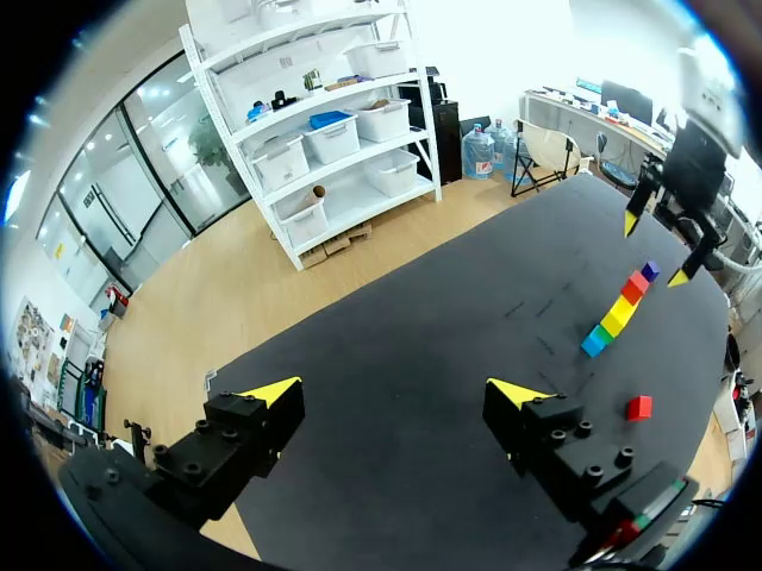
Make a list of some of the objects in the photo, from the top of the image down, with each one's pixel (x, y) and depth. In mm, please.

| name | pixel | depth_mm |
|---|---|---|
| white metal shelf | [305, 105] | 964 |
| white storage bin | [389, 121] | 1210 |
| white storage bin | [336, 140] | 1143 |
| beige chair | [551, 149] | 1149 |
| white metal shelf | [368, 150] | 1266 |
| white storage bin | [280, 161] | 1066 |
| white storage bin | [393, 173] | 1472 |
| white metal shelf | [347, 207] | 1620 |
| white storage bin | [303, 226] | 1416 |
| blue cube | [593, 344] | 267 |

